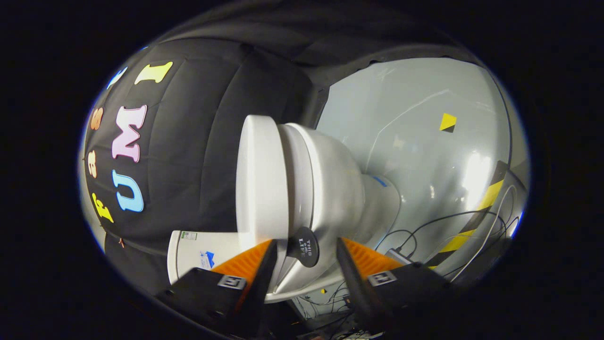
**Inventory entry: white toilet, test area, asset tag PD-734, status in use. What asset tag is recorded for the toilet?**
PD-734

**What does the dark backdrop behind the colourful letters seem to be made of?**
It seems to be made of black fabric, with visible folds and creases.

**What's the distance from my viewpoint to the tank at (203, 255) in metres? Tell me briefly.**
The tank at (203, 255) sits 0.35 meters from the camera.

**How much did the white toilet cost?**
Can't tell from the photo.

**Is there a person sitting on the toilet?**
No, nobody is.

